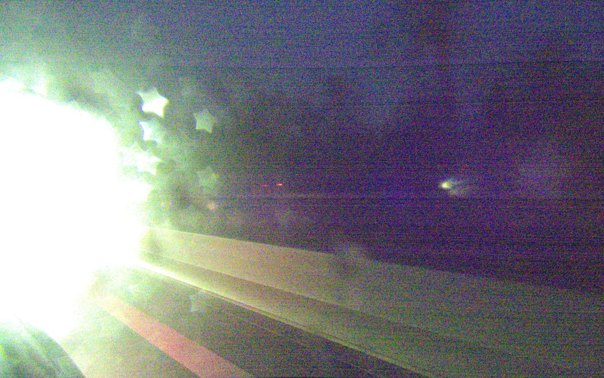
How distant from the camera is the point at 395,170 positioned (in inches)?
1241

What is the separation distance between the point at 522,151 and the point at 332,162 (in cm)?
1996

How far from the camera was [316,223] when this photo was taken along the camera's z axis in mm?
4422

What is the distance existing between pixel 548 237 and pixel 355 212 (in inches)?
88.4

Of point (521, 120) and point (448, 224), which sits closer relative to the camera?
point (448, 224)

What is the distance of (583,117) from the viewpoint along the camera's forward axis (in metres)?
25.0

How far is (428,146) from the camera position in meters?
33.4

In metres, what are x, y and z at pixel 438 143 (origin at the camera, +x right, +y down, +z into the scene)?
(14.80, -4.55, 32.99)

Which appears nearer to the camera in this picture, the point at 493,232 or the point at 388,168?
the point at 493,232

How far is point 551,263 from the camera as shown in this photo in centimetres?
257

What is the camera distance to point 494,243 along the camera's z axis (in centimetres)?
297

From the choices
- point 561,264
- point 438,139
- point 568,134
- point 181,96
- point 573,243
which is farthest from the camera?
point 438,139

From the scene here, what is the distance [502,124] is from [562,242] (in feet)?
96.3

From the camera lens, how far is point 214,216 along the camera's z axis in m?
6.39

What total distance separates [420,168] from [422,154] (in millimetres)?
1487

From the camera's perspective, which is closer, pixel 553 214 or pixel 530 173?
pixel 553 214

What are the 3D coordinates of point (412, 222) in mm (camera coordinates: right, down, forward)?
(1388, 400, 3766)

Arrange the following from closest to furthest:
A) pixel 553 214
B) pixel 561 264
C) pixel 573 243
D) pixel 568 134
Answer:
1. pixel 561 264
2. pixel 573 243
3. pixel 553 214
4. pixel 568 134

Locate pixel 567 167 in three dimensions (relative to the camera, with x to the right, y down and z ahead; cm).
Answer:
(2104, -155, 2447)

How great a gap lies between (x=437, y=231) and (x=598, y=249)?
1298 mm

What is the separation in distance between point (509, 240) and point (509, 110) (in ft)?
96.1

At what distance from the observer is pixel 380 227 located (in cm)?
399

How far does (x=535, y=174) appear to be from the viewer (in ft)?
80.4
